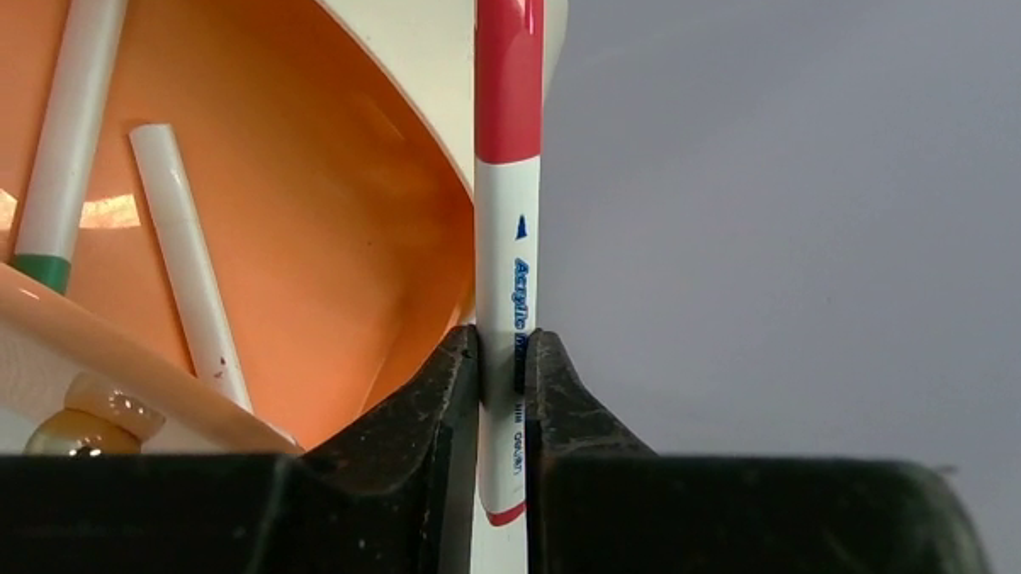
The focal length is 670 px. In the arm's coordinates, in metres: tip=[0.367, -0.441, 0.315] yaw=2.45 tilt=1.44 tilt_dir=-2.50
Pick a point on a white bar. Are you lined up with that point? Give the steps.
White bar: pixel (197, 298)
Where the gripper would land, going straight down: (207, 398)
Gap right in the image ≈ -0.012 m
Gap up in the image ≈ 0.028 m
Image right, in the arm's axes = (cos(yaw), sin(yaw)) = (cos(2.45), sin(2.45)) = (-0.770, 0.638)
Image up, in the arm's axes = (-sin(yaw), cos(yaw)) = (-0.638, -0.770)
Move = gap right * image right + gap up * image up = -0.012 * (-0.770, 0.638) + 0.028 * (-0.638, -0.770) = (-0.009, -0.029) m
Goal = tip + move = (0.367, -0.441) + (-0.009, -0.029) = (0.358, -0.470) m
Length of the move = sqrt((-0.009)^2 + (-0.029)^2) = 0.030 m
Lined up (within 0.02 m)? 0.030 >= 0.02, so no
